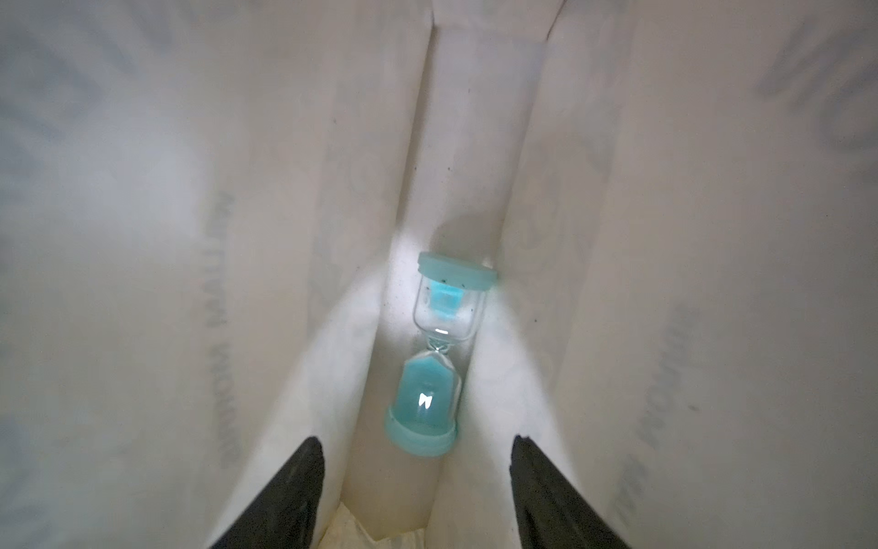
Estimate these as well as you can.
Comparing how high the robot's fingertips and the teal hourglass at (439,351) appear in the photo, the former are lower.
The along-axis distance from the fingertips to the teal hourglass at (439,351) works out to 3.6 in.
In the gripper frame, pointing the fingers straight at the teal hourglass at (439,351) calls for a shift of 0.2 in right and 1.5 in down.
